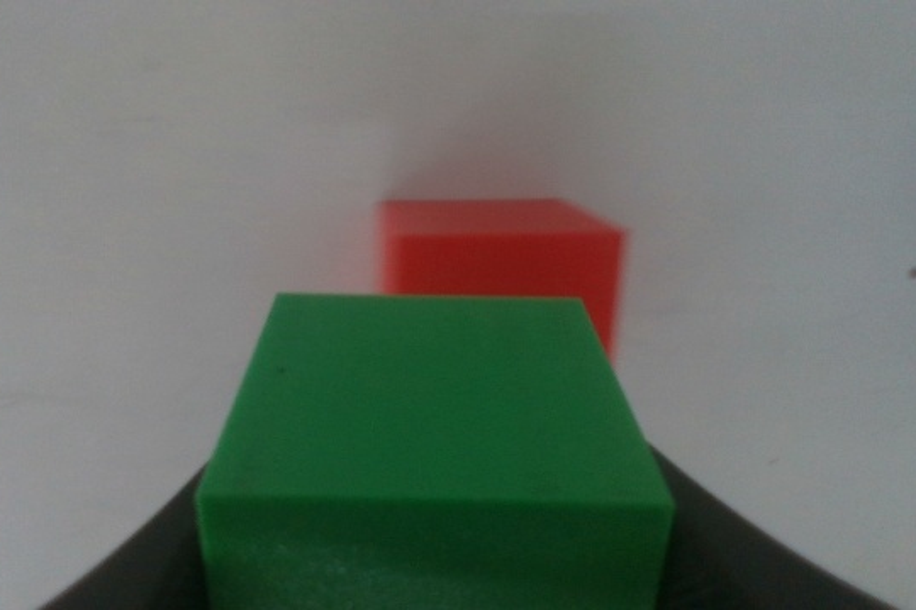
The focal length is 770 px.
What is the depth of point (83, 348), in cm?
20.5
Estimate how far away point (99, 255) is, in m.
0.200
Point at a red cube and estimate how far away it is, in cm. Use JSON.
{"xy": [519, 246], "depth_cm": 17.4}
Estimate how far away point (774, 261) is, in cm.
22.1
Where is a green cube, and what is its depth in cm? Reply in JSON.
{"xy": [433, 480], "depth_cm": 8.8}
